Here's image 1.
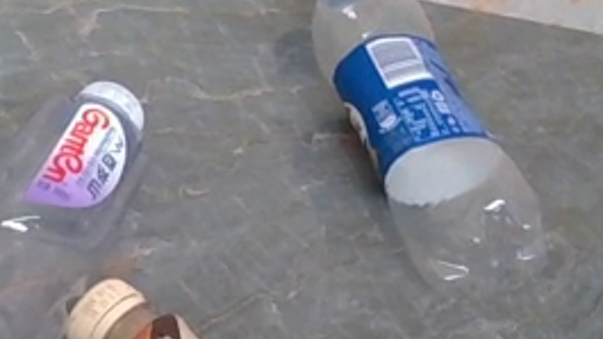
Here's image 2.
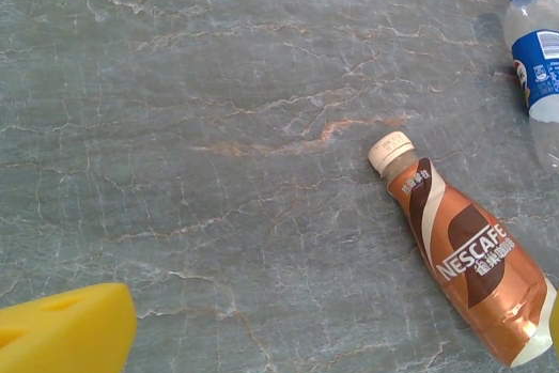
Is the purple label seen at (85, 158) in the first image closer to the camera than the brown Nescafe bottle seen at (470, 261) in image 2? No
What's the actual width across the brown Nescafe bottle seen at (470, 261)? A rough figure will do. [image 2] Around 2 inches
